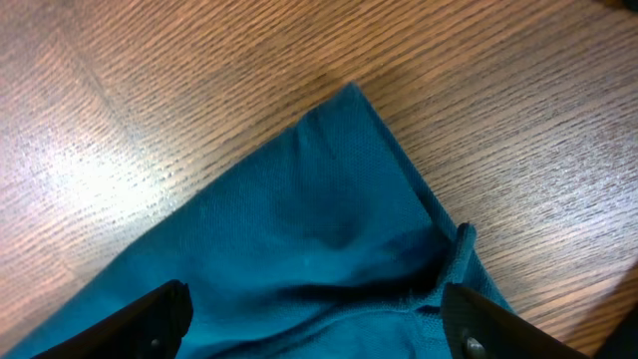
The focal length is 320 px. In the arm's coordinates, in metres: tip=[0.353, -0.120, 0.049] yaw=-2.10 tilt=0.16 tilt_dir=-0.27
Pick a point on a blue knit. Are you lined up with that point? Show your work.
Blue knit: pixel (315, 247)
Where the gripper would land: (321, 226)
Offset right in the picture ≈ -0.002 m
Offset up in the picture ≈ -0.010 m
Picture right, in the arm's axes = (cos(yaw), sin(yaw)) = (cos(-2.10), sin(-2.10)) = (-0.505, -0.863)
Picture up, in the arm's axes = (-sin(yaw), cos(yaw)) = (0.863, -0.505)
Move = offset right × picture right + offset up × picture up = -0.002 × (-0.505, -0.863) + (-0.010) × (0.863, -0.505) = (-0.008, 0.007) m
New position = tip + move = (0.353, -0.120) + (-0.008, 0.007) = (0.345, -0.113) m
Distance to move = √((-0.008)² + 0.007²) = 0.011 m
Lined up (within 0.02 m)? 0.011 < 0.02, so yes
